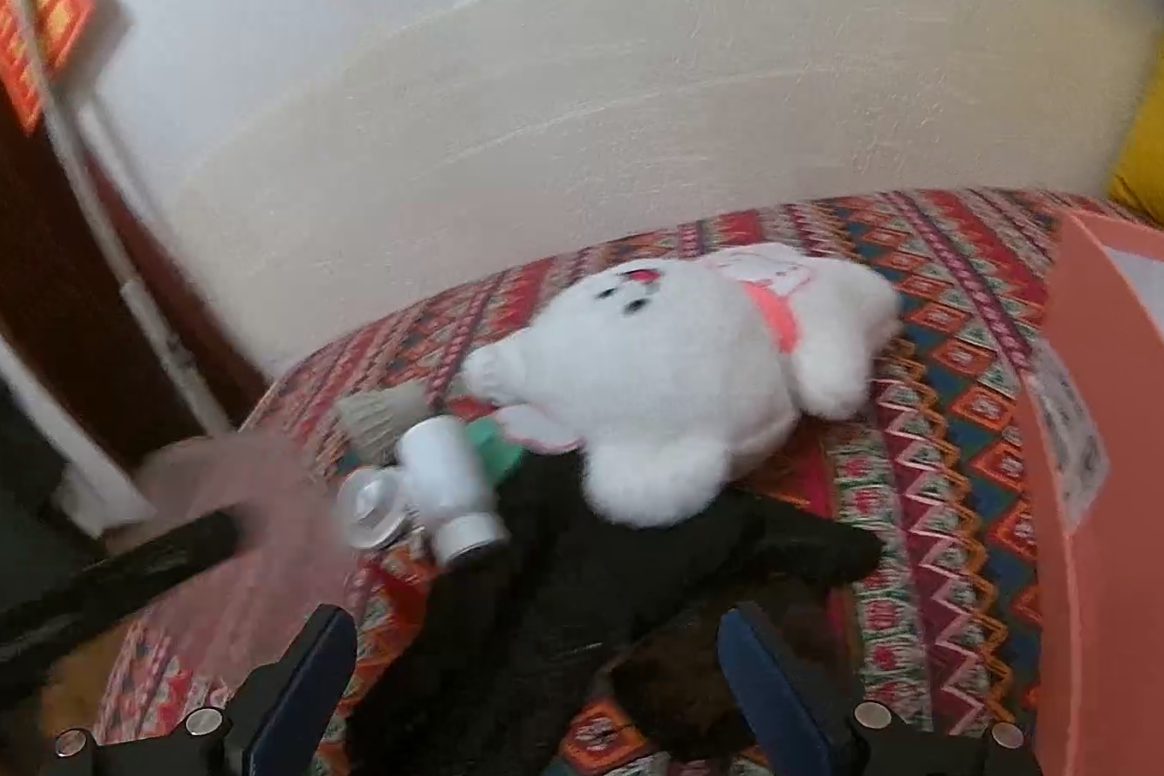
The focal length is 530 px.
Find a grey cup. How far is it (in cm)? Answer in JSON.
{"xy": [379, 411], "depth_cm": 35.3}
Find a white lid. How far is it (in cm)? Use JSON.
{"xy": [375, 514], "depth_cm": 32.4}
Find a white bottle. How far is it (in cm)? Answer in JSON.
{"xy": [452, 488], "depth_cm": 26.1}
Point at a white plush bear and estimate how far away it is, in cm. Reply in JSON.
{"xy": [679, 385], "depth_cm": 19.8}
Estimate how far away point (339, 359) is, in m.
0.594
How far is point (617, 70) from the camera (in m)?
0.405
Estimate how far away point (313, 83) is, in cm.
44.7
